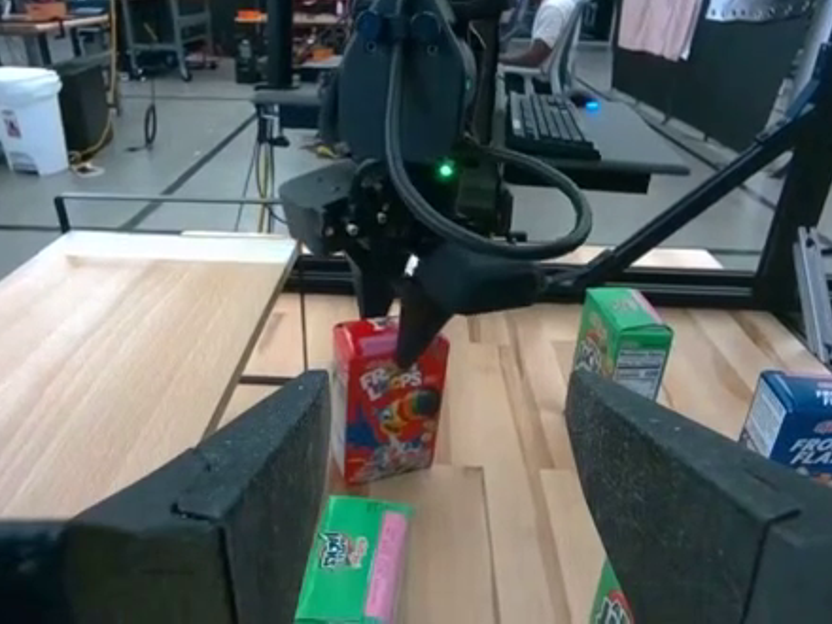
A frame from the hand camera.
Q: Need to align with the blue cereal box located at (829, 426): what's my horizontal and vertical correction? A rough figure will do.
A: Aiming the tool tip at the blue cereal box located at (829, 426) without moving forward requires 25 cm right and 15 cm down.
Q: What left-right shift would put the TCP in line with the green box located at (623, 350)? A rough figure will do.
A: To line the gripper up with the green box located at (623, 350), it needs to move 15 cm right.
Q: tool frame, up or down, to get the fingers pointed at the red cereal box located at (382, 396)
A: For pointing at the red cereal box located at (382, 396), the required vertical shift in the tool frame is down.
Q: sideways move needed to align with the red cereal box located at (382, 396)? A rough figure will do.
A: I need to move sideways to line up with the red cereal box located at (382, 396), and the move is 2 cm left.
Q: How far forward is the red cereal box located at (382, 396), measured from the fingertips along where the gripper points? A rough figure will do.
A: The forward distance from the fingertips along the gripper's pointing direction to the red cereal box located at (382, 396) is 28 cm.
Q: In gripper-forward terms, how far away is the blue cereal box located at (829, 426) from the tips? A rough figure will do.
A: The remaining forward travel before the fingers are even with the blue cereal box located at (829, 426) is 22 cm.
